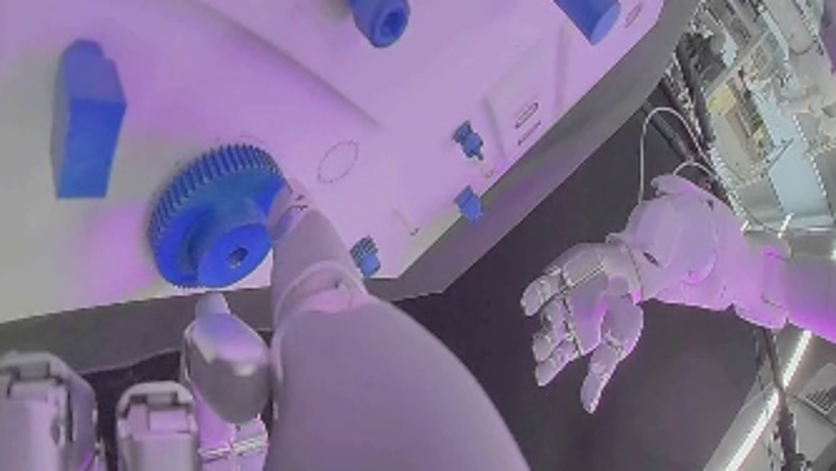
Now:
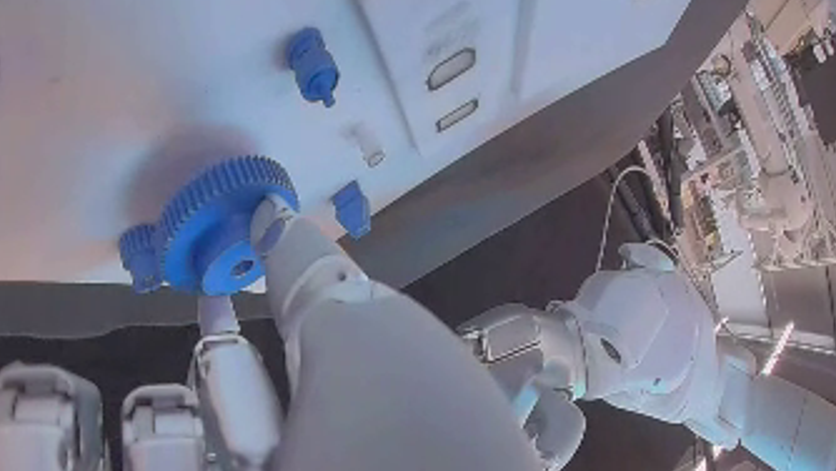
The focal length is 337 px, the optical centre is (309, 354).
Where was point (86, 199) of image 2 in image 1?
[350, 215]
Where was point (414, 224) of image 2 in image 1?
[499, 198]
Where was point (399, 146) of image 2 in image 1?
[497, 152]
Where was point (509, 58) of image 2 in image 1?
[558, 86]
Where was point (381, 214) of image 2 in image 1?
[484, 195]
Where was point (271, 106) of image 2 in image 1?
[445, 151]
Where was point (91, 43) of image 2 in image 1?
[391, 134]
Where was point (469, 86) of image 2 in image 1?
[538, 111]
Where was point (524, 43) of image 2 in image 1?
[566, 77]
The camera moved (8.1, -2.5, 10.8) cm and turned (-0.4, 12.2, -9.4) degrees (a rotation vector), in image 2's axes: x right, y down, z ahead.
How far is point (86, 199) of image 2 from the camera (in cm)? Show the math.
Same point in image 1: (350, 215)
Lens distortion: too large to triangulate
Depth ≈ 11.0 cm
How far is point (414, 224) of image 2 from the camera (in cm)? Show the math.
Same point in image 1: (499, 198)
Lens distortion: too large to triangulate
Depth ≈ 32.4 cm
